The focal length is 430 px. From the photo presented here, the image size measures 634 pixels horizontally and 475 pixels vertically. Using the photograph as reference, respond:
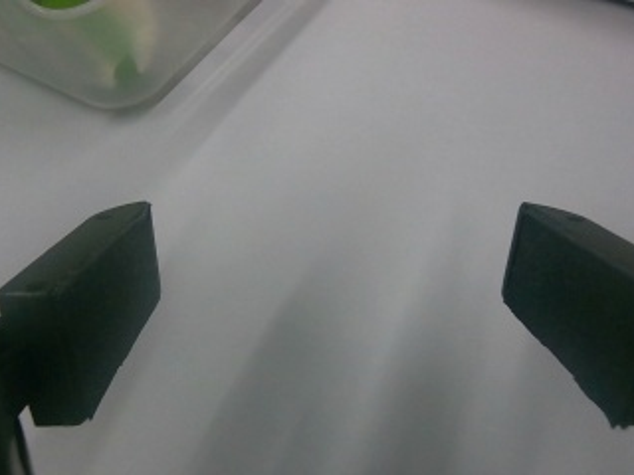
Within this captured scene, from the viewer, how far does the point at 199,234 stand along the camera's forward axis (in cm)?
15.0

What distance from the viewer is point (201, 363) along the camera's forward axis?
0.127 m

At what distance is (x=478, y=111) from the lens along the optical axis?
0.172 m

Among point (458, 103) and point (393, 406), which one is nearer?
point (393, 406)

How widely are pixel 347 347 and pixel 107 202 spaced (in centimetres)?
10.4

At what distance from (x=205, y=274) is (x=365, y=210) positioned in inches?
2.32

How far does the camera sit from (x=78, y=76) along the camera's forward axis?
0.545 feet

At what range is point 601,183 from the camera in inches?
5.98

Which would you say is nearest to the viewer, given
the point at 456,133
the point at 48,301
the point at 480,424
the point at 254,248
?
the point at 48,301

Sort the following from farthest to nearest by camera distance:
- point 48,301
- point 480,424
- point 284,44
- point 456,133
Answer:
point 284,44
point 456,133
point 480,424
point 48,301

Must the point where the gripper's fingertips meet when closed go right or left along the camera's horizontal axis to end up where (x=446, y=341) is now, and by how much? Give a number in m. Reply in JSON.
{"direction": "right", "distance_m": 0.032}

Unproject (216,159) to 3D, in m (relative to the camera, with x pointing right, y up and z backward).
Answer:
(-0.039, 0.031, -0.167)

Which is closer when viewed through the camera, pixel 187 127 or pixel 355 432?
pixel 355 432

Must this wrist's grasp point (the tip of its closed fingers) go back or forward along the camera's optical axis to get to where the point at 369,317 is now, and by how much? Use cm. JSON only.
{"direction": "forward", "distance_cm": 2.0}

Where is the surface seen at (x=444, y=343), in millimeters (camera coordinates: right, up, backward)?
(37, -31, -126)

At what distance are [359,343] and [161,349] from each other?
2.37 inches

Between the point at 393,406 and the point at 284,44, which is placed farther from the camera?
the point at 284,44

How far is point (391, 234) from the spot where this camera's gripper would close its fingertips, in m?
0.039

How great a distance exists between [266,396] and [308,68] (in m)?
0.139

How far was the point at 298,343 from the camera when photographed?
129mm

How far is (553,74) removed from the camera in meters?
0.180

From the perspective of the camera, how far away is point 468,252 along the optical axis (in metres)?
0.141

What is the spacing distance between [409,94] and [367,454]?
0.136m

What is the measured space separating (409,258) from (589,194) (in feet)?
0.221

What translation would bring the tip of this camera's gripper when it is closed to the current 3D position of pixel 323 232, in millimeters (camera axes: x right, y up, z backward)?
(-4, 4, -36)

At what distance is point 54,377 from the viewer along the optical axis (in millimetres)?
66

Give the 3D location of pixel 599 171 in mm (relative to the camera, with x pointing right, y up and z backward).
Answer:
(100, 23, -155)
